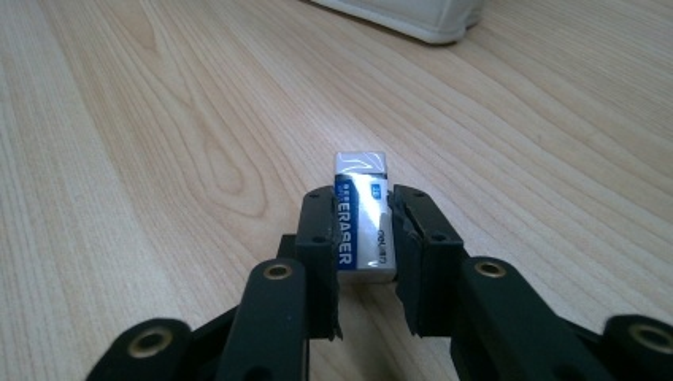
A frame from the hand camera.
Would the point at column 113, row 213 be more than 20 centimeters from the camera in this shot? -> No.
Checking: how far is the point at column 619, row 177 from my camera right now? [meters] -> 0.123 meters.
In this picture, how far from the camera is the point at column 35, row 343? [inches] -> 3.9 inches.
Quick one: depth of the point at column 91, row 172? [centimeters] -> 13.3 centimeters.
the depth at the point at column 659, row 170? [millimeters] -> 124 millimeters.
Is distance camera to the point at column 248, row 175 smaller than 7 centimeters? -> No.
